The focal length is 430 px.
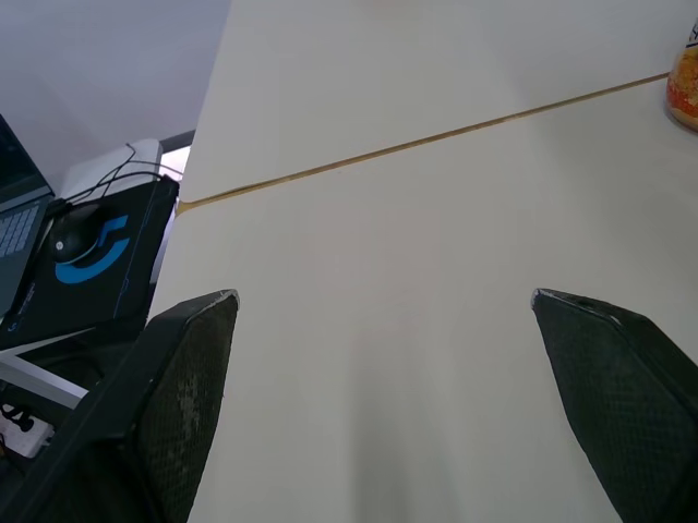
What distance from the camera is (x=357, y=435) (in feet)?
0.551

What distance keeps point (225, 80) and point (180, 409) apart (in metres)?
0.407

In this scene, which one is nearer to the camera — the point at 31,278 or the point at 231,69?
the point at 231,69

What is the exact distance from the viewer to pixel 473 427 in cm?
15.6

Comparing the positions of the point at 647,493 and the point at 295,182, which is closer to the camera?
the point at 647,493

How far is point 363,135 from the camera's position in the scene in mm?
286

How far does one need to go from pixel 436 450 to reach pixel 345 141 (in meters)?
0.203

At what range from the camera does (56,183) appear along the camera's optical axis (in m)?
0.815

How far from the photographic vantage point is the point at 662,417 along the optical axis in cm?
6.0

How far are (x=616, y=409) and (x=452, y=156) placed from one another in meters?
0.199

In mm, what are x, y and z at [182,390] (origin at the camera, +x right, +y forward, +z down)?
(-26, 67, 21)

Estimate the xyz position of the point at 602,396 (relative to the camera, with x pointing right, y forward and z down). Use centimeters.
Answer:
(4.4, 7.4, 2.4)

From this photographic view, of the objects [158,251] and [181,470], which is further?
[158,251]

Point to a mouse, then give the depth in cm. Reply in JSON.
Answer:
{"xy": [82, 234], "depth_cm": 58.0}

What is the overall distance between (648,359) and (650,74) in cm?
24.7

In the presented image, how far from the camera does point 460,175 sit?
0.239 m

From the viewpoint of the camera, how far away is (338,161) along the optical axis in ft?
0.911

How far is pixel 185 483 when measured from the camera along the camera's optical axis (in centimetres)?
6.7
